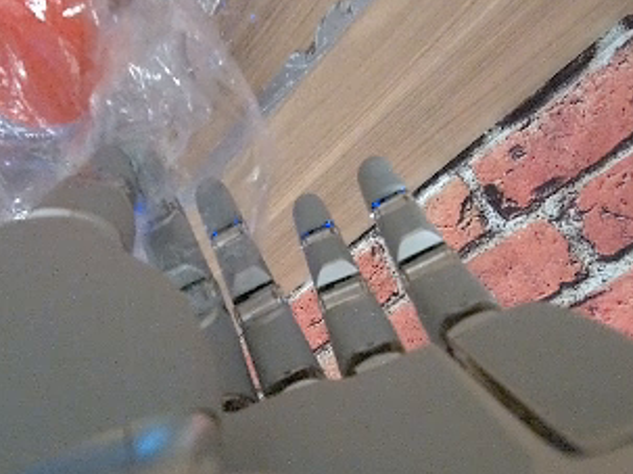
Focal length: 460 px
the surface at (454, 1) camera depth: 268 mm.
the surface at (452, 21) farther than the surface at (329, 21) by: 58 mm.
the surface at (489, 157) distance from lens: 450 mm.
measured depth of the surface at (496, 251): 440 mm.
lens-to-surface at (554, 230) distance: 423 mm.
the surface at (278, 318) distance from viewpoint: 116 mm.
range the surface at (454, 1) to the surface at (554, 230): 227 mm.
